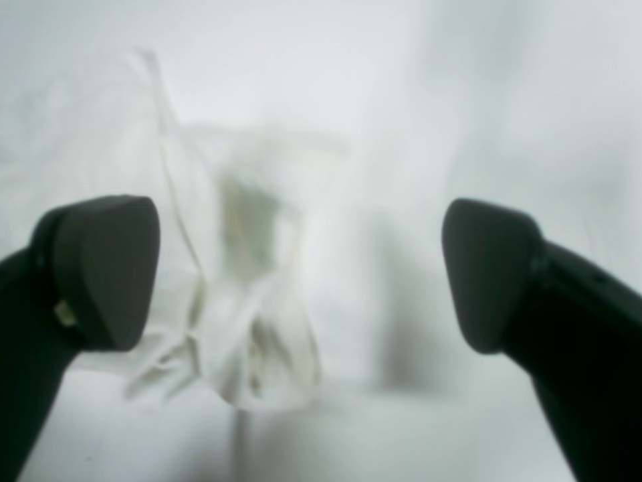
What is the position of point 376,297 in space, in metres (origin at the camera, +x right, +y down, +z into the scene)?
(0.032, 0.033, 0.218)

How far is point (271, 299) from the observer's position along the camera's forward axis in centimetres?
22.4

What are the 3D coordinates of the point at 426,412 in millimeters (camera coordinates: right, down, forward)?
(60, 98, 213)

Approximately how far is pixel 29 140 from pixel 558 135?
0.33m

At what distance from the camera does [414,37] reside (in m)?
0.21

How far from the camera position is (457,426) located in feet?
0.69

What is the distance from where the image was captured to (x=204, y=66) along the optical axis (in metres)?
0.23

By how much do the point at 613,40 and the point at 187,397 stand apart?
31.8cm

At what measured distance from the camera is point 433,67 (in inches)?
8.29

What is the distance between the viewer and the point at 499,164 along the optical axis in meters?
0.20

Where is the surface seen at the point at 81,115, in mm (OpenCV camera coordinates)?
(-163, -85, 239)

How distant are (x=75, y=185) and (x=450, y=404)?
0.902ft

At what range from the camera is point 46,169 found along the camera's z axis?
0.787ft

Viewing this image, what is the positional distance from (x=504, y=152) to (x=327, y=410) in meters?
0.18

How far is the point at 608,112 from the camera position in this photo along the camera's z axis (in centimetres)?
19.4

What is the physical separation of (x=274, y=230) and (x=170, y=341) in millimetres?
98

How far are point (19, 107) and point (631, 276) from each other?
38.6cm

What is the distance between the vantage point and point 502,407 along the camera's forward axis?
207 mm
